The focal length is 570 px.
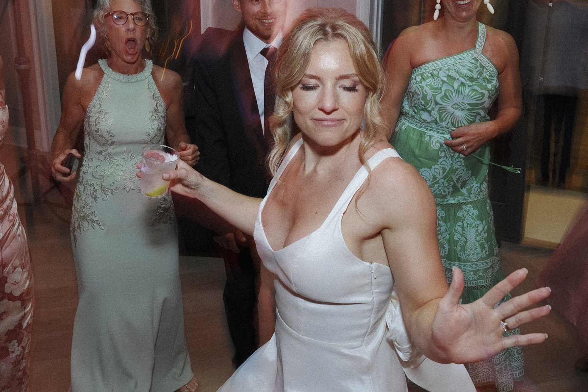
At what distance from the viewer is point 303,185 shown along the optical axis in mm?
1049

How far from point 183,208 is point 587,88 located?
1.99m

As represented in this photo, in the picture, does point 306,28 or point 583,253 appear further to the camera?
point 583,253

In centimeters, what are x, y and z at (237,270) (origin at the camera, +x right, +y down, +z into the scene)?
(-16, 21, 166)

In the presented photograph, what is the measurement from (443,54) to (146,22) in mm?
818

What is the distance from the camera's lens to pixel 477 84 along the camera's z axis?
1600mm

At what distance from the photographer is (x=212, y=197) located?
45.1 inches

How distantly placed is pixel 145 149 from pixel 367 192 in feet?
2.52

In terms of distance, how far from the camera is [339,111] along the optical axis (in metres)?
0.94

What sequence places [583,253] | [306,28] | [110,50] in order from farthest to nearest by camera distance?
[583,253] → [110,50] → [306,28]

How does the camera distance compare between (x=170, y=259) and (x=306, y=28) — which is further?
(x=170, y=259)

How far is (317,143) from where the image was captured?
39.6 inches

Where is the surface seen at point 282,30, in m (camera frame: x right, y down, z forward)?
(-0.03, -0.45, 1.55)

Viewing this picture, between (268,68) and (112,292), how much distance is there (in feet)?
2.33

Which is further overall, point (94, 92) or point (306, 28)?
point (94, 92)

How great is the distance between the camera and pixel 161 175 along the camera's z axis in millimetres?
1085

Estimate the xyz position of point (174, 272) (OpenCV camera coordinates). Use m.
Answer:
(-0.32, 0.21, 1.62)

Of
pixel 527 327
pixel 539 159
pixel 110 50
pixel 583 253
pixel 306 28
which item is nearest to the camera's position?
pixel 306 28

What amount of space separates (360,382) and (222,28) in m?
1.04

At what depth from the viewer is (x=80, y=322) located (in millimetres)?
1572

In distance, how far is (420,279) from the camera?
2.83 ft

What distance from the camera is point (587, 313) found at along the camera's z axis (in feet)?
5.55

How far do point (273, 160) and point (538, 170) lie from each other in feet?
7.04
